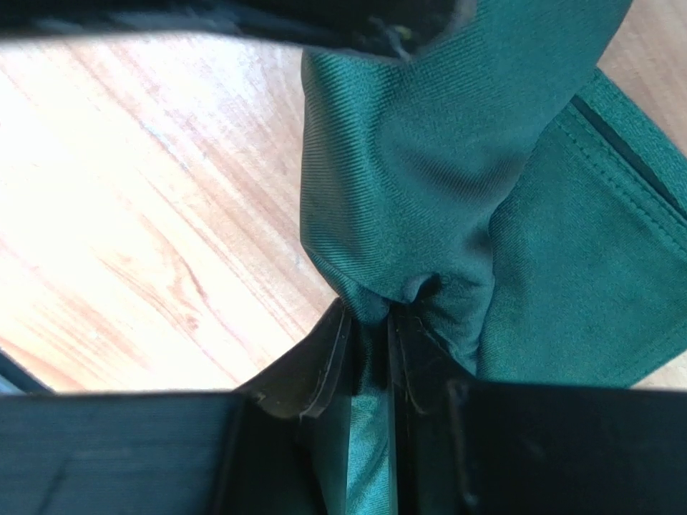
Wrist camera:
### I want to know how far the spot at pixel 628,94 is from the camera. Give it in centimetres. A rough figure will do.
About 12 centimeters

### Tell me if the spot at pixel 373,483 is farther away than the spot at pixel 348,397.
Yep

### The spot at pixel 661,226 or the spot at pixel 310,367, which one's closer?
The spot at pixel 310,367

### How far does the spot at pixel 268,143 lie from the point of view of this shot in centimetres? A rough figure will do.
About 14 centimeters

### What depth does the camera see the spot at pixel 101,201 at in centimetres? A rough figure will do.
About 16 centimeters

